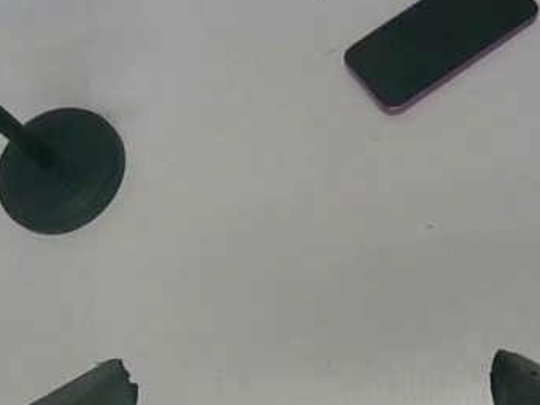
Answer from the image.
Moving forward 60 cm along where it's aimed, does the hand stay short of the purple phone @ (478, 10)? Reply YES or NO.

NO

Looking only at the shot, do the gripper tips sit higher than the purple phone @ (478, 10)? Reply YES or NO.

NO.

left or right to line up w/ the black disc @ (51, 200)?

Going by the photo, left.

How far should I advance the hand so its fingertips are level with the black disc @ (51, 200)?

Still 289 mm.

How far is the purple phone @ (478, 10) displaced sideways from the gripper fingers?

Roughly 128 mm to the right for the purple phone @ (478, 10).

